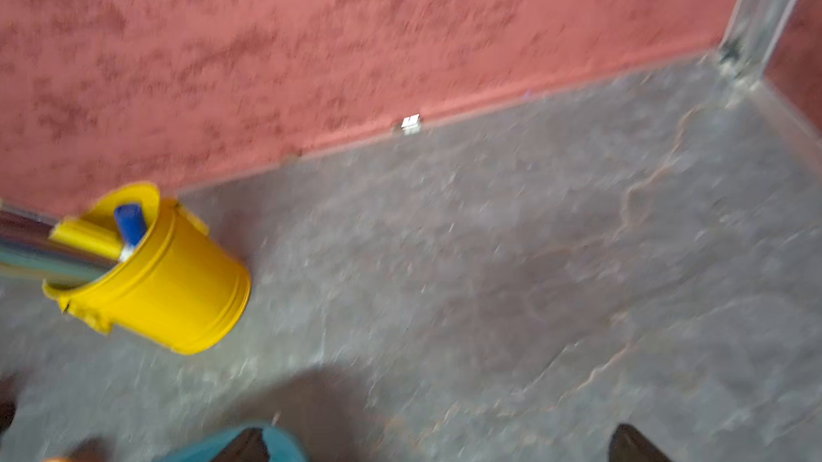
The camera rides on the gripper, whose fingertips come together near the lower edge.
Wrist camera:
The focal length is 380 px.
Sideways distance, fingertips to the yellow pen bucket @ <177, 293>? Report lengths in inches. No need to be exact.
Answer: left: 8 in
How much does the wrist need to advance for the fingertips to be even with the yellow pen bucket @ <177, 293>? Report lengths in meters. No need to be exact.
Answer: ~0.19 m
